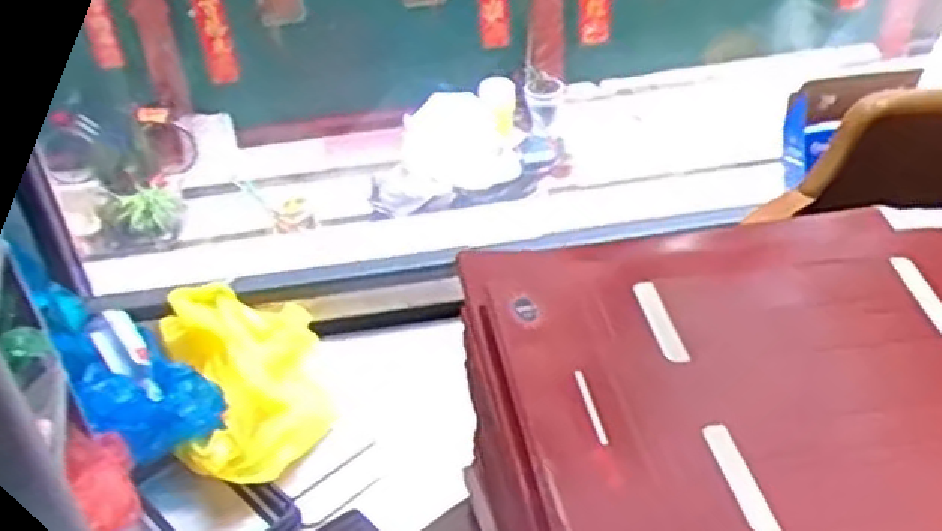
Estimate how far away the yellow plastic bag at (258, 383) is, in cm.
157.8
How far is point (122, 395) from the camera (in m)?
1.483
